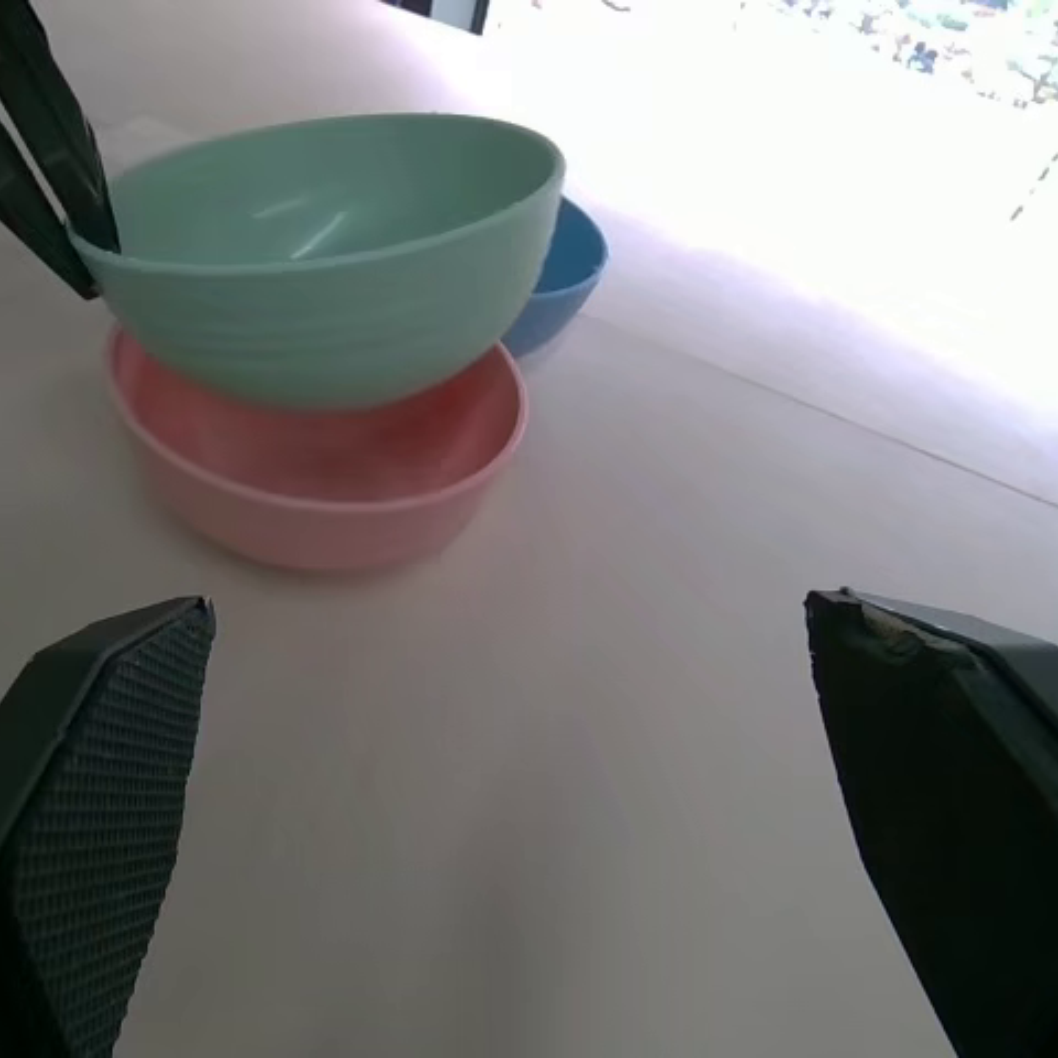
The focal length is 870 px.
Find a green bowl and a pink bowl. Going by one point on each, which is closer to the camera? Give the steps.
Green bowl: at (232, 296), depth ≈ 20.4 cm
Pink bowl: at (364, 508), depth ≈ 24.7 cm
Compare the depths: 20.4 < 24.7
Closer to the camera: green bowl
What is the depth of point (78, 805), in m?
0.07
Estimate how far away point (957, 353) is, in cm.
49.7
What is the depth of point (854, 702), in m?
0.09
